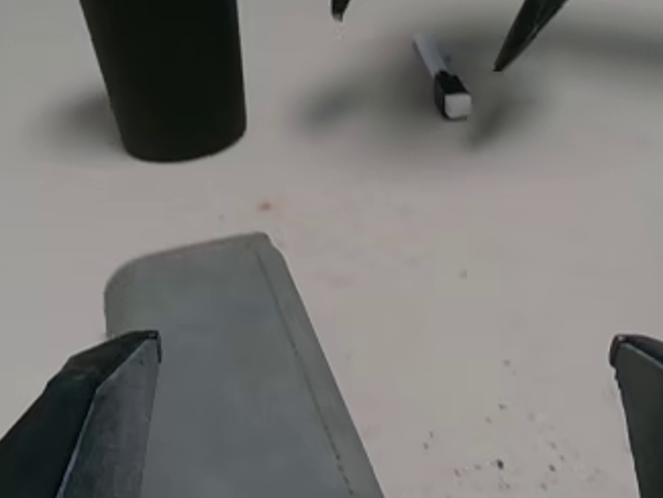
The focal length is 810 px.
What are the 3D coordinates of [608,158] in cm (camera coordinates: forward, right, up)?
(33.4, 11.4, 3.7)

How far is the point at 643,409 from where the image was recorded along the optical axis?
0.361 ft

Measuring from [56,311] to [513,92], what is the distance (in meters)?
0.24

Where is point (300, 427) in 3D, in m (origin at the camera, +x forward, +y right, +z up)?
(0.184, -0.007, -0.042)

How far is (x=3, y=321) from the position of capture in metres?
0.27

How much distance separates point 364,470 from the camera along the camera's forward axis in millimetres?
177

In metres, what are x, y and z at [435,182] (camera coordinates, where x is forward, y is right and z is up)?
(0.328, 0.042, 0.026)

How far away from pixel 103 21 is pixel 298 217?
0.11 m

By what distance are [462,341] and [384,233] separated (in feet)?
0.22

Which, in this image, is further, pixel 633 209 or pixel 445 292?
pixel 633 209

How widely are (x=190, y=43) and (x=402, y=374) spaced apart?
174 millimetres

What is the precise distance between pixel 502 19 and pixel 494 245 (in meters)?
0.24

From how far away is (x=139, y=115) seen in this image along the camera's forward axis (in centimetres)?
34.7

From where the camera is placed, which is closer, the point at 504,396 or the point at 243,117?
the point at 504,396

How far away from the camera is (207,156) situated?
1.190 ft

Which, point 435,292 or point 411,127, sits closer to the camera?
point 435,292

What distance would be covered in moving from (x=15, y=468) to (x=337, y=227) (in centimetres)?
22.6

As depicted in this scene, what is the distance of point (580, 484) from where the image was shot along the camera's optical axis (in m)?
0.20

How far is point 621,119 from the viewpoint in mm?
361

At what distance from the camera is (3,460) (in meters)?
0.08

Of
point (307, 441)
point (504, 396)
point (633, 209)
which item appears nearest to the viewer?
point (307, 441)

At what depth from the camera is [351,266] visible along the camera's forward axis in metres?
0.28

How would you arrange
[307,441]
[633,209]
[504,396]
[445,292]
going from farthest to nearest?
1. [633,209]
2. [445,292]
3. [504,396]
4. [307,441]
